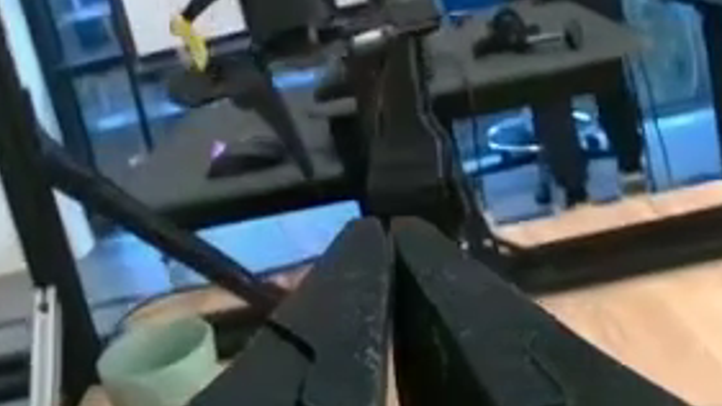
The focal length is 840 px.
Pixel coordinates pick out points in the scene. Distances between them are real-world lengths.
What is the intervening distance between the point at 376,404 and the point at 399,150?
2.279 feet

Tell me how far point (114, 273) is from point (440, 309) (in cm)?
360.0

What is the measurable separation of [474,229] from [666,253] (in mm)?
178

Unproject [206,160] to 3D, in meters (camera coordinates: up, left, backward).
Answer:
(0.067, 0.239, -1.280)

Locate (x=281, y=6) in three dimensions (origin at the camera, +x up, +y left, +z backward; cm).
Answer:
(11.7, 4.8, -48.5)

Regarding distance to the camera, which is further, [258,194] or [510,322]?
[258,194]

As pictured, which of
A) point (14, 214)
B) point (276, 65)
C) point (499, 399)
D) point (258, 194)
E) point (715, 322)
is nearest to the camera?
point (499, 399)

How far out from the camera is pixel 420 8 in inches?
21.11

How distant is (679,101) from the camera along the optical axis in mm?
3617

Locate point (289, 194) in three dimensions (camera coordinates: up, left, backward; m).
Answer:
(0.014, 0.099, -1.136)

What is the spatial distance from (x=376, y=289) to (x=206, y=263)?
28.98 inches

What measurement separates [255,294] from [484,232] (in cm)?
23.5

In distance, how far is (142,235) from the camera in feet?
2.617

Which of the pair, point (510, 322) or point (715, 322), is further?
point (715, 322)

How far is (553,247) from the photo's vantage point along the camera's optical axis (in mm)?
868

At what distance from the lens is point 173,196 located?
3.807 feet

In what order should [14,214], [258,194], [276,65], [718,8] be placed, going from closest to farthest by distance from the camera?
[276,65] → [14,214] → [258,194] → [718,8]

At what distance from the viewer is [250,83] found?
0.515 metres

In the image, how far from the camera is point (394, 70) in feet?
2.462

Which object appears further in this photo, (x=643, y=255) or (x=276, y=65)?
(x=643, y=255)

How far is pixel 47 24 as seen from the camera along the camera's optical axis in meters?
3.622

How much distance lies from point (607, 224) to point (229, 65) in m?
0.515

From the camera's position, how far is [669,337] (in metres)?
0.692
